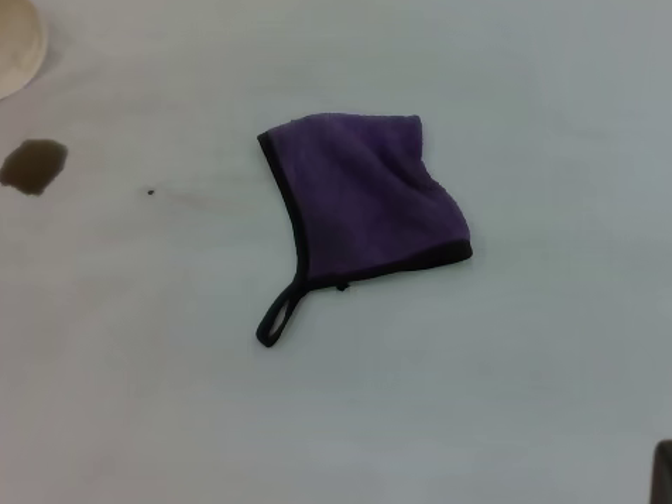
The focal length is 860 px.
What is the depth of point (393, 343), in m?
0.51
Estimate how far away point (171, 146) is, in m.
0.58
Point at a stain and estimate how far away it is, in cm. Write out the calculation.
Location: (31, 167)
Edge pixels: (14, 187), (53, 140)
Size in the image = sqrt((53 - 14)**2 + (187 - 140)**2) = 61 px
Real size ~ 4.1 cm
Distance = focal length * real size / size in the image = 860 * 4.1 / 61 = 57.8 cm
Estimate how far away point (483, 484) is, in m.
0.47
